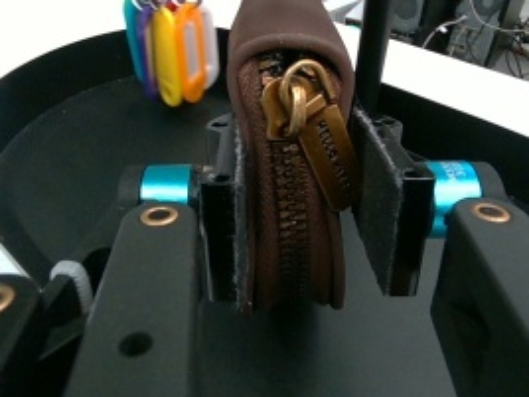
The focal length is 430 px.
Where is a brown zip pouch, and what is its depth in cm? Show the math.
Pixel: (289, 70)
Opposite edges: (240, 142), (348, 137)
Apparent size = √((348 − 240)² + (142 − 137)²) = 108 px
Physical size ≈ 2.6 cm
Depth = focal length × physical size / apparent size = 430 × 2.6 / 108 = 10.4 cm
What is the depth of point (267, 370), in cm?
12.9
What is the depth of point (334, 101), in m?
0.102
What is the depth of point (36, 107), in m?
0.226
